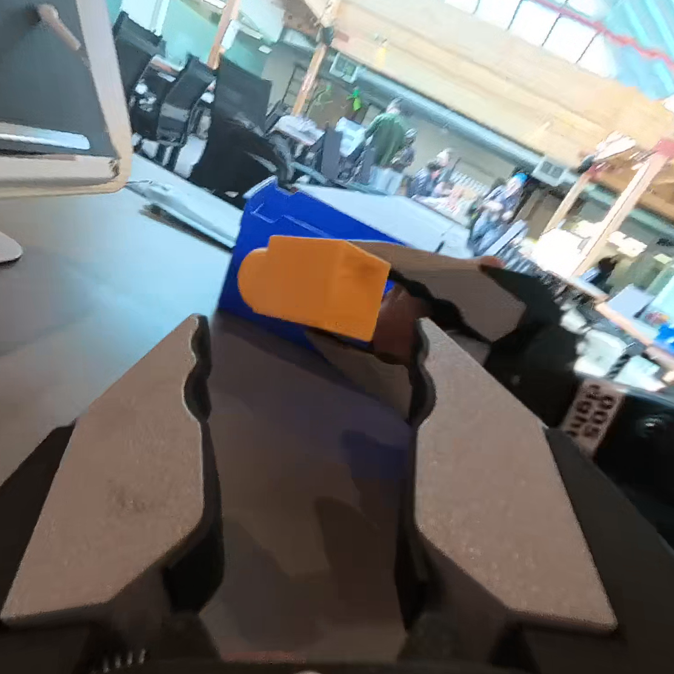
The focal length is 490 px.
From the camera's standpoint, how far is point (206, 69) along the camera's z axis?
3.663 m

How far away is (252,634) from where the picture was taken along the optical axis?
181mm

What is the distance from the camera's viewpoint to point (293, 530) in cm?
24.1

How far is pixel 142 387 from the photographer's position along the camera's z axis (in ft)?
0.321

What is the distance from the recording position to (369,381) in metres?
0.213

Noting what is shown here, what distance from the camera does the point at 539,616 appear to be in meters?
0.061

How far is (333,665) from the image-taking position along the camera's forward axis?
5.1cm

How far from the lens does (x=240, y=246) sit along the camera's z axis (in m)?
0.413

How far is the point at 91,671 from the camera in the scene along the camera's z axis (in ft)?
0.178
